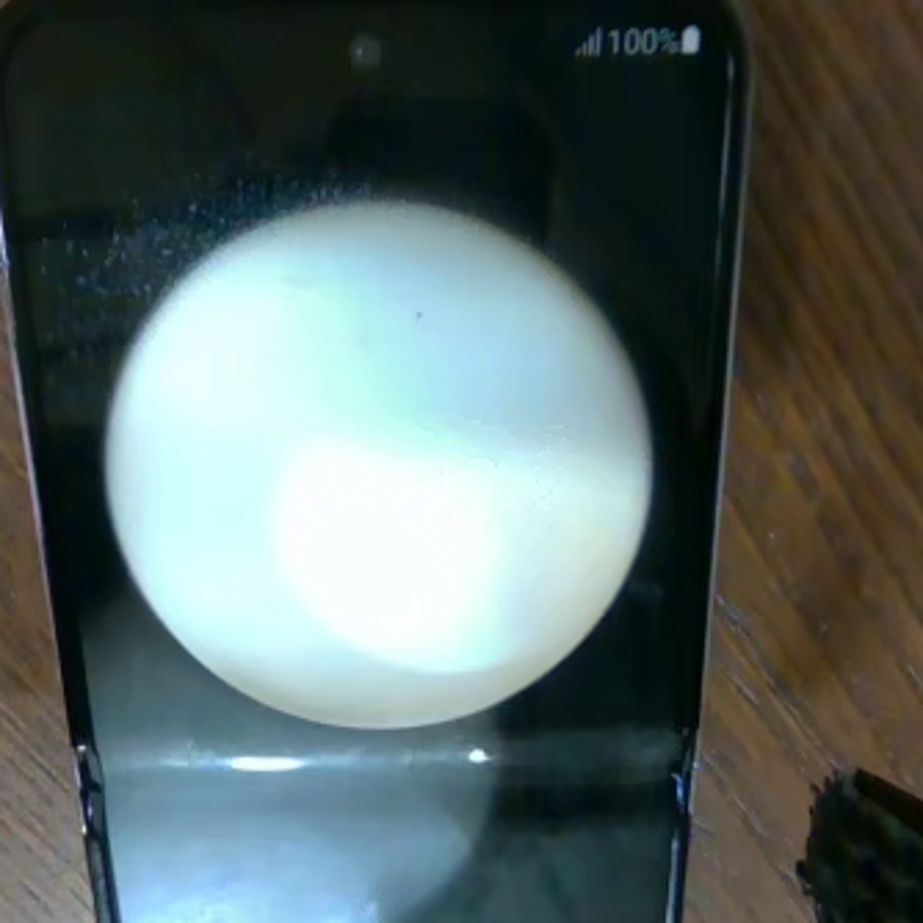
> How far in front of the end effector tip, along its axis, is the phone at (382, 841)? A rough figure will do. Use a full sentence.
For the fingertips to be even with the phone at (382, 841), the arm must advance 1 centimeter.
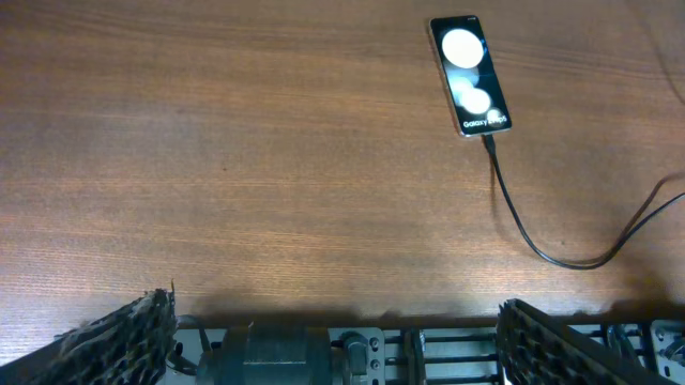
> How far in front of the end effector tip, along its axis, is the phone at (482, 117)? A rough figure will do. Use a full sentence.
For the fingertips to be even with the phone at (482, 117), the arm must advance 36 centimeters.
